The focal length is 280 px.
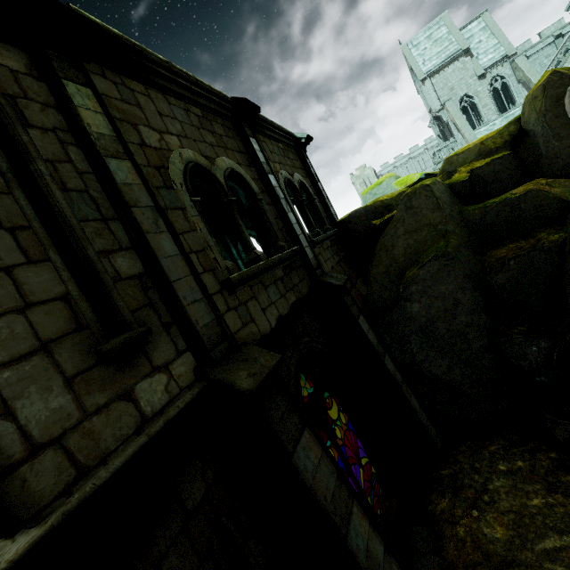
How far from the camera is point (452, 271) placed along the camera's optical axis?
6617 mm

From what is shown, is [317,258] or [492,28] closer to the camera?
[317,258]

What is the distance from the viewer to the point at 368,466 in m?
6.49

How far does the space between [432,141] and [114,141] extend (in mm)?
78705

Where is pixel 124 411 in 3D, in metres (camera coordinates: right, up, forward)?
(-1.33, -1.05, 2.35)

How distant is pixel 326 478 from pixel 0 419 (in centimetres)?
310

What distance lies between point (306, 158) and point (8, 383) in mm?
9680

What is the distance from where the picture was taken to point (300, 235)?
21.3ft

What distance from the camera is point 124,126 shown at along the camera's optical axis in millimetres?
3426

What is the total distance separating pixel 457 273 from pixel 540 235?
184cm

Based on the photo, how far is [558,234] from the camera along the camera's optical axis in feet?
19.5

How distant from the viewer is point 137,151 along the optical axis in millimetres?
3434

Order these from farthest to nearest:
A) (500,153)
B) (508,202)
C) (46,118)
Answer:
1. (500,153)
2. (508,202)
3. (46,118)

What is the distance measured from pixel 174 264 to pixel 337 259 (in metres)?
6.27

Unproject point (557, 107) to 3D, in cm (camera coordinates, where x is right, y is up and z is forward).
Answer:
(702, 457, 732)

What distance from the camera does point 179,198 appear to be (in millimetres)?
3738

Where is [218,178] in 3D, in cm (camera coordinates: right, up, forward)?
(-109, 176, 470)

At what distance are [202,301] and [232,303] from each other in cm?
49

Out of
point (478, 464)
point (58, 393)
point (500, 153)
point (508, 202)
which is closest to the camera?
point (58, 393)

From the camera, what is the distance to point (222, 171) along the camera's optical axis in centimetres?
493

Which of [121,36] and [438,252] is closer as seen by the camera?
[121,36]

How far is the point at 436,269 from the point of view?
22.2ft

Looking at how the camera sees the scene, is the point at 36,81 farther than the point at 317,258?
No
